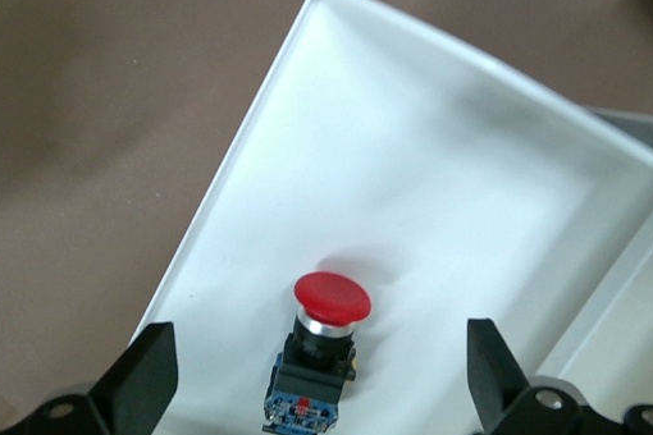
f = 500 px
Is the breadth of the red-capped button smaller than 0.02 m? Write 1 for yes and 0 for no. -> 0
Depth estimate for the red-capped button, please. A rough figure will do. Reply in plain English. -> Maybe 0.25 m.
